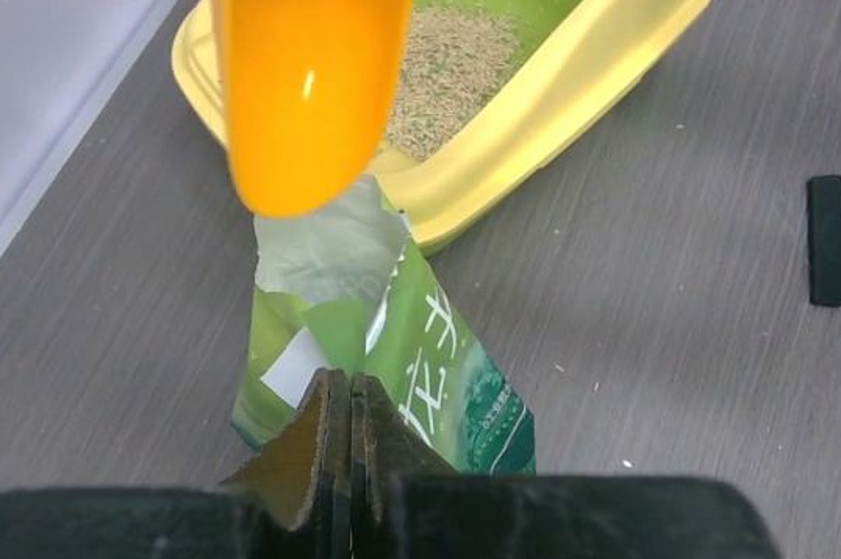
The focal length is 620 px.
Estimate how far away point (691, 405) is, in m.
0.409
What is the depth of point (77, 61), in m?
0.554
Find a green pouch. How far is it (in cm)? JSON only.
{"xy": [358, 283], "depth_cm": 22.1}
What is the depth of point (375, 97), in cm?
19.5
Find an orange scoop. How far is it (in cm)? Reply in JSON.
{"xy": [310, 7], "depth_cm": 17.3}
